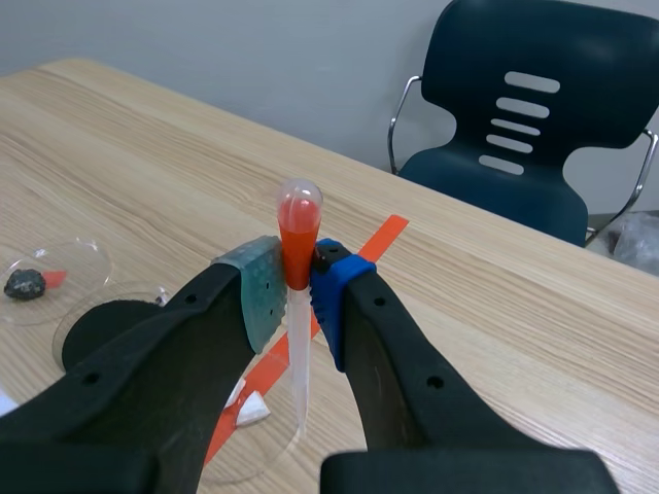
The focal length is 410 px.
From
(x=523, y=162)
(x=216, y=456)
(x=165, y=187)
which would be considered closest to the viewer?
(x=216, y=456)

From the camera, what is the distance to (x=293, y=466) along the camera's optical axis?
0.816 feet

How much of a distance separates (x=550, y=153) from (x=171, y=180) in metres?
0.826

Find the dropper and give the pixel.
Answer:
[300, 355]

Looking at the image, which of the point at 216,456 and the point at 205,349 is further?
the point at 216,456

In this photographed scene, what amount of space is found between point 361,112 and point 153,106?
586mm

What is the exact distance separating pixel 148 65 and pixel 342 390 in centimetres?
95.3

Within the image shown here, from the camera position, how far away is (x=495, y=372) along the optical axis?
30.0 cm

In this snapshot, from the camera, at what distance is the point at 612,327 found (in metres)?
0.332

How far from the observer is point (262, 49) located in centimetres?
92.8

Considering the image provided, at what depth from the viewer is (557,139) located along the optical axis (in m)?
0.870

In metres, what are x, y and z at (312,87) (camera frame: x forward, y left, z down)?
(0.994, 0.058, -0.389)

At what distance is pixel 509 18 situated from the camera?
77.8 centimetres

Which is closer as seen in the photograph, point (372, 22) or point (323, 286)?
point (323, 286)

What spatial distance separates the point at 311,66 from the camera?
0.955 metres

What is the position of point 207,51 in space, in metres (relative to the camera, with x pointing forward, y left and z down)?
(0.926, 0.298, -0.448)

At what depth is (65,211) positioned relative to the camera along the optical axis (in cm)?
40.7

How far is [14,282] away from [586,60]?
36.47 inches
